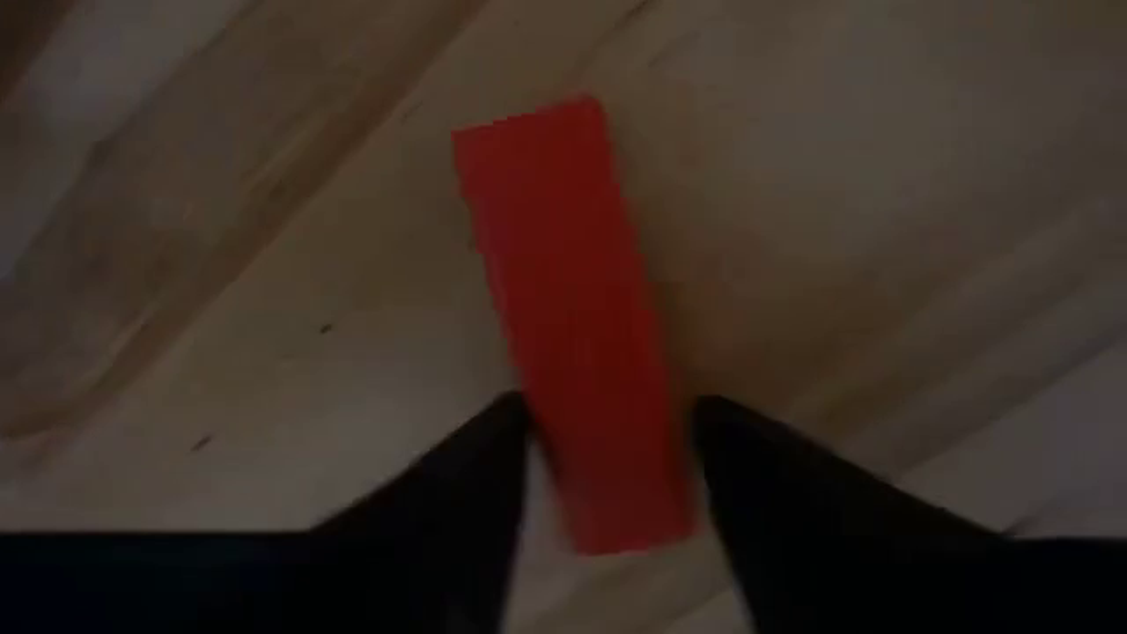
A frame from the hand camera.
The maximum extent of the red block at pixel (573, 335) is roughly 7 cm.
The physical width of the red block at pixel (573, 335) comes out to 2 cm.
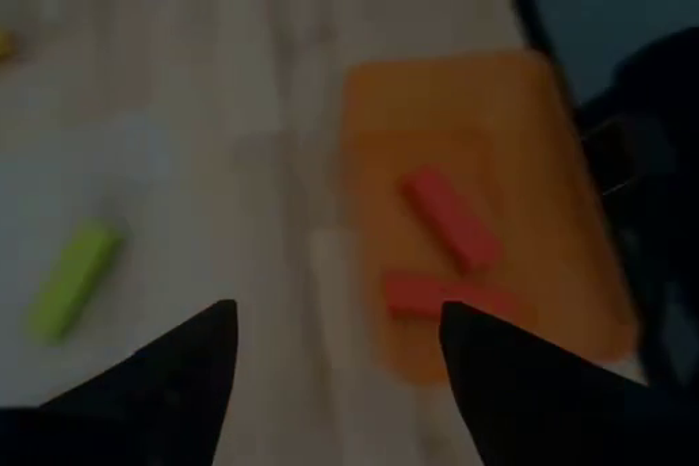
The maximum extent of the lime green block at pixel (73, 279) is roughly 8 cm.
